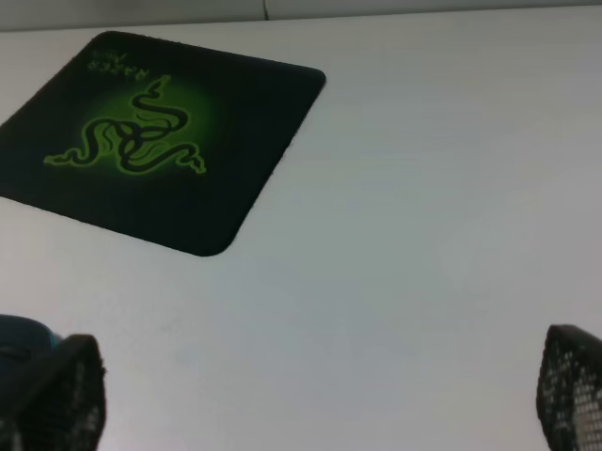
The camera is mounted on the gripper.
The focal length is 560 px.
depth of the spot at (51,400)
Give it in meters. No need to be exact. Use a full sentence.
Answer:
The estimated depth of the spot at (51,400) from the camera is 0.10 m.
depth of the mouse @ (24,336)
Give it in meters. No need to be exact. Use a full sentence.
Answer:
The estimated depth of the mouse @ (24,336) from the camera is 0.39 m.
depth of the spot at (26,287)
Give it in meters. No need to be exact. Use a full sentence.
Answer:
The estimated depth of the spot at (26,287) from the camera is 0.44 m.
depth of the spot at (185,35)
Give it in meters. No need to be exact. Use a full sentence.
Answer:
The estimated depth of the spot at (185,35) from the camera is 0.63 m.
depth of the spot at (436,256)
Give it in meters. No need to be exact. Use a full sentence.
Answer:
The estimated depth of the spot at (436,256) from the camera is 0.42 m.
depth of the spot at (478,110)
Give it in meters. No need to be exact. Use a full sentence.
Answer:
The estimated depth of the spot at (478,110) from the camera is 0.51 m.
